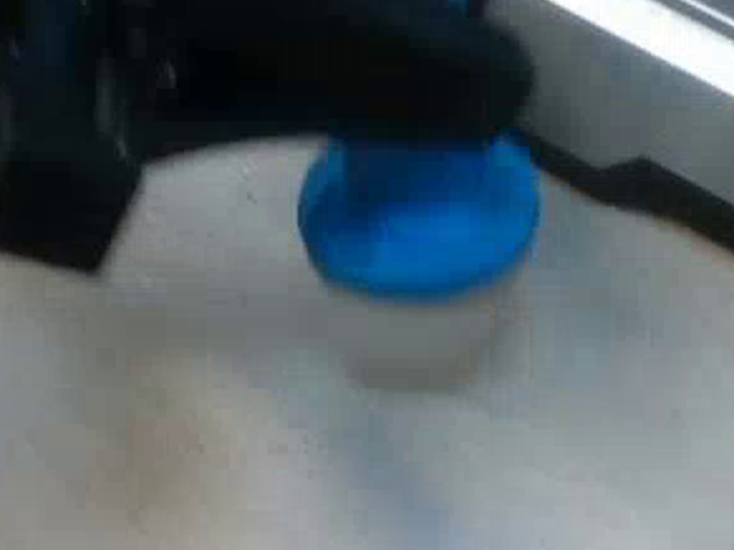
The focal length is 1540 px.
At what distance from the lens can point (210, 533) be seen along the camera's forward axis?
334 millimetres

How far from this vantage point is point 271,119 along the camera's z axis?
0.889 feet

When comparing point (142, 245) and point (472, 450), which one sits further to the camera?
point (142, 245)

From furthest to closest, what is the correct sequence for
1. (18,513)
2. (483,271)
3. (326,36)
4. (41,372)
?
(41,372) > (18,513) > (483,271) > (326,36)

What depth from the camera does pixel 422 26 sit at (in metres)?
0.27

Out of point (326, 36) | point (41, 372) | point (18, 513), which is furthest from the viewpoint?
point (41, 372)

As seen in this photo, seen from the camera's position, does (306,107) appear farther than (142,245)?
No

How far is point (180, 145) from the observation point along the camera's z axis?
263 millimetres

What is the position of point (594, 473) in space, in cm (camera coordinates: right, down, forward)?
(5.1, 4.5, 34.5)

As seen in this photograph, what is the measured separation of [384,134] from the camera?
280mm

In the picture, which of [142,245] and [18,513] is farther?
[142,245]

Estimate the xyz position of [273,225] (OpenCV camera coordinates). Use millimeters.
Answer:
(-23, -12, 385)

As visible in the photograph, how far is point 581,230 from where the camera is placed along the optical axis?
0.39 m

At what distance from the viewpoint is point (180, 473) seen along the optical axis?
343 mm

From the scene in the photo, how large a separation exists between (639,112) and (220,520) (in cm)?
13.4

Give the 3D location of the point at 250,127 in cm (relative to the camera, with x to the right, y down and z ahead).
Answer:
(-2.0, -2.5, 26.9)

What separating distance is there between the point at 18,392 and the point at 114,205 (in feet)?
0.50

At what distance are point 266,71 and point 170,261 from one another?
0.12m

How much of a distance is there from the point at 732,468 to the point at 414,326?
81 millimetres

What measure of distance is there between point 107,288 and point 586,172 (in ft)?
0.41

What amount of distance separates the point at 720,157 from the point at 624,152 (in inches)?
0.95

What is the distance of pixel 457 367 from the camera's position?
1.186 feet

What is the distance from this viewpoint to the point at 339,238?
313 mm
